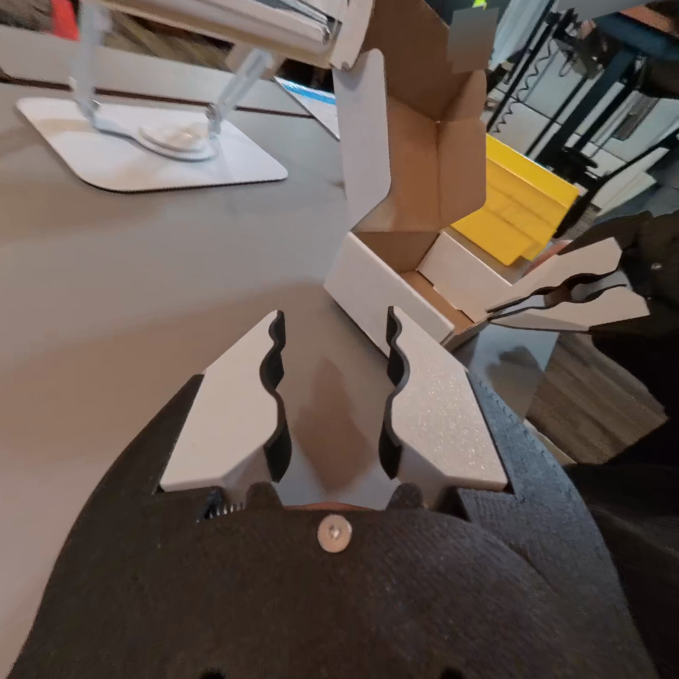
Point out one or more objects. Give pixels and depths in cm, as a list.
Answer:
- open mailer box [386, 290]: 20.3 cm
- counter [165, 275]: 21.3 cm

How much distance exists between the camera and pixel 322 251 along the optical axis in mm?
302

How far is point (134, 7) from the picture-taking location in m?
0.18

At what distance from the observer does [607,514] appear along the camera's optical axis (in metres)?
0.23

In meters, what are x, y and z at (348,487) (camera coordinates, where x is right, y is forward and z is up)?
(0.005, 0.166, -0.086)

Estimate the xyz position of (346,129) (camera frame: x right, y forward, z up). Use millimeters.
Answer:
(4, 183, 135)

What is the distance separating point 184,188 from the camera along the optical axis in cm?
28.6

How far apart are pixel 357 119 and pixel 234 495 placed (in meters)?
0.21

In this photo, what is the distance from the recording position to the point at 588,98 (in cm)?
123.6

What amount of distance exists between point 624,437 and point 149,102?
7.261 ft

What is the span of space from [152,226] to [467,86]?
296mm

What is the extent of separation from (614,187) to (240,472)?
6.79m

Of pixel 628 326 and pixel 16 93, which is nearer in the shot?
pixel 628 326

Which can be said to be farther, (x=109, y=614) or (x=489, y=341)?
(x=489, y=341)

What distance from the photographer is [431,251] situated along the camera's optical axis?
1.032 ft

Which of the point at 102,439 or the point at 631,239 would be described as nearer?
the point at 102,439

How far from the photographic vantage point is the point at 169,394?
163 millimetres

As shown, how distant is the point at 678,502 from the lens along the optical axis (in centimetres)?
21.9
